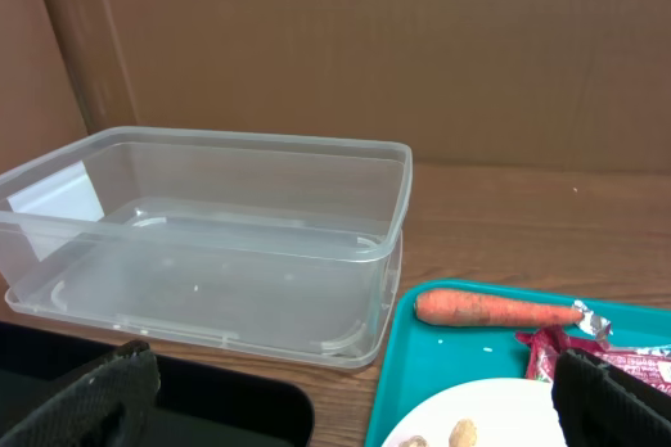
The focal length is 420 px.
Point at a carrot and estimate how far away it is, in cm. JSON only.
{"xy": [451, 307], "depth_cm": 31.4}
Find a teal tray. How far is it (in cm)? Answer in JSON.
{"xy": [440, 357], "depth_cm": 30.1}
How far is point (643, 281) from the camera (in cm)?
37.9
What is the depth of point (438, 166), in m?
0.602
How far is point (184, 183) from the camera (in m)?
0.452
